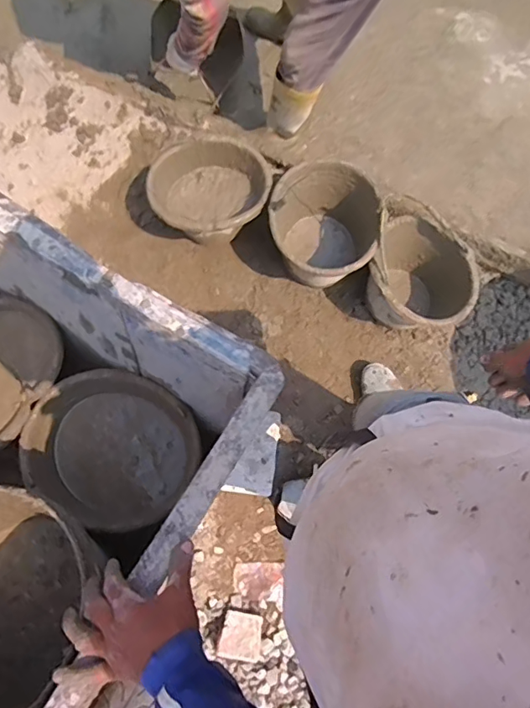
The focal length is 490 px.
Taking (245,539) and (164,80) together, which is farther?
(164,80)

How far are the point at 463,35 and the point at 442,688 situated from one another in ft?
6.753

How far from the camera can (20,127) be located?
1.443m

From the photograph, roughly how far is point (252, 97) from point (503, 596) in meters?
1.743

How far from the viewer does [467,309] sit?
1.212m

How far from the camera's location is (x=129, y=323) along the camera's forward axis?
0.719 m

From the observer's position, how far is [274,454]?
1184 mm

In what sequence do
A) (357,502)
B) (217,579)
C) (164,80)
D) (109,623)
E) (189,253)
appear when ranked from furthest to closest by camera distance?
(164,80)
(189,253)
(217,579)
(109,623)
(357,502)

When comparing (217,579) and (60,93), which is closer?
(217,579)

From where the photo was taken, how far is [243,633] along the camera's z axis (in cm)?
115.5

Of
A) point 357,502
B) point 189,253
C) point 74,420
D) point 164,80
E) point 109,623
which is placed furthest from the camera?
point 164,80

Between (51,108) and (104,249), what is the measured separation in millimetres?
453

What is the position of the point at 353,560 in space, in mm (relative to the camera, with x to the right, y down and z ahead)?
(58, 136, 320)

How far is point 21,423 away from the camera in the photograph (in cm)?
90.3

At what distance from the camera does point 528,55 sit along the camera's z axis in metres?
1.700

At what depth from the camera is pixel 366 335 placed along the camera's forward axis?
1.390 m

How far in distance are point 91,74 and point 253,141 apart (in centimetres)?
50.3

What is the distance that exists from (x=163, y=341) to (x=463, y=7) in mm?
1771

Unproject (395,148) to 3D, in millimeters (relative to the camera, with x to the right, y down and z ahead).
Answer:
(433, -681, 1612)

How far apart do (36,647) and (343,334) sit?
100.2 cm

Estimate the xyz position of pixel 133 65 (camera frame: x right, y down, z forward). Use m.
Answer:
(-0.474, -1.041, 1.752)

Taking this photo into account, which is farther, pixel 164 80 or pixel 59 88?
pixel 164 80

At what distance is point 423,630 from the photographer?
0.230 m
